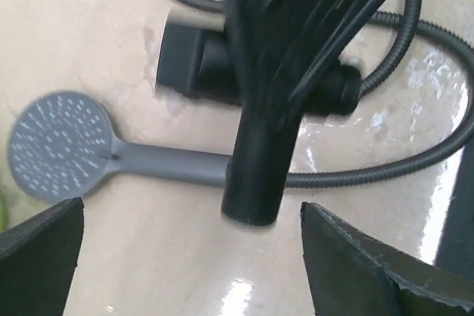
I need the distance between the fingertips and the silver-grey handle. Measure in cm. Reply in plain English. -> Looks like 22.3 cm.
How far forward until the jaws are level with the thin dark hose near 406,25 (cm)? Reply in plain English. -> About 22.7 cm, forward only.
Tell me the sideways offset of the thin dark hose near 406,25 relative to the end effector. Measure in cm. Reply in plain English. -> Probably 18.1 cm to the right.
